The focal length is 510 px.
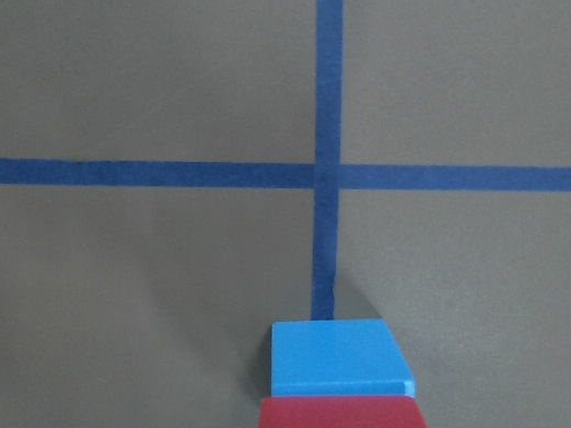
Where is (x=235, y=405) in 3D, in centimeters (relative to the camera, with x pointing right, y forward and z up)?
(-2.2, 22.4, -8.4)

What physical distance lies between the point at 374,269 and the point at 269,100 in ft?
0.267

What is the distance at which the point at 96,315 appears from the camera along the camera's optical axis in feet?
0.699

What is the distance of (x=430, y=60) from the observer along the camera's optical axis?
19.3 cm

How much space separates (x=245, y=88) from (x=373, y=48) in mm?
51

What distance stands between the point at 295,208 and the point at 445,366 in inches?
3.86

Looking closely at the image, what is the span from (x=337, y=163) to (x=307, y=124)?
0.064ft

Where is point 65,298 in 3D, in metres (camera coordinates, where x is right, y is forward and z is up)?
(-0.090, 0.211, -0.034)

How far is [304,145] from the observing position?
0.199 meters

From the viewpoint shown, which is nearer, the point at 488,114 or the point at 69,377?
the point at 488,114

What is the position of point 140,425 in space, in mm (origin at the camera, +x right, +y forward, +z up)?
(-63, 224, -93)

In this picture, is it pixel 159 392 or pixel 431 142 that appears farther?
pixel 159 392

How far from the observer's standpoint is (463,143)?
0.658ft

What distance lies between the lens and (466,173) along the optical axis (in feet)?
0.666

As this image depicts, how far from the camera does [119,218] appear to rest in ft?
0.671

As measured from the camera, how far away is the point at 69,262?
0.682ft

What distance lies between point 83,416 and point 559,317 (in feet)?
0.697

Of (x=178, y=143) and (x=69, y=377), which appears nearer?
(x=178, y=143)

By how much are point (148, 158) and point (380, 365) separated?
0.117 m

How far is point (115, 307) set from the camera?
212 mm

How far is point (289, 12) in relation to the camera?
7.43 inches
